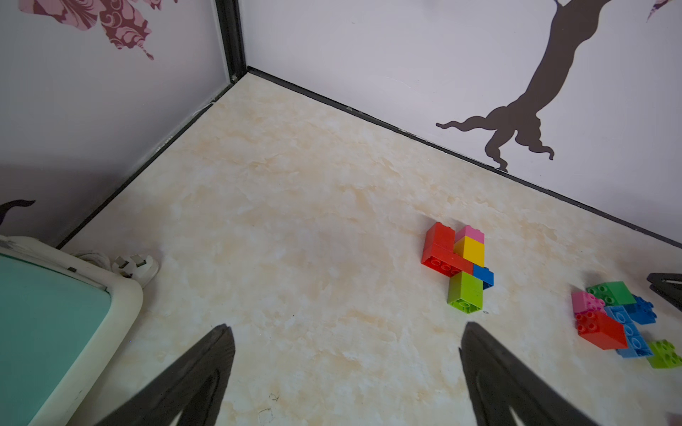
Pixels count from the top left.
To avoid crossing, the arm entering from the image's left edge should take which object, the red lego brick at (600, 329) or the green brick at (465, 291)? the green brick
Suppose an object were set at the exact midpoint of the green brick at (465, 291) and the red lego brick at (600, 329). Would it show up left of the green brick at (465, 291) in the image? no
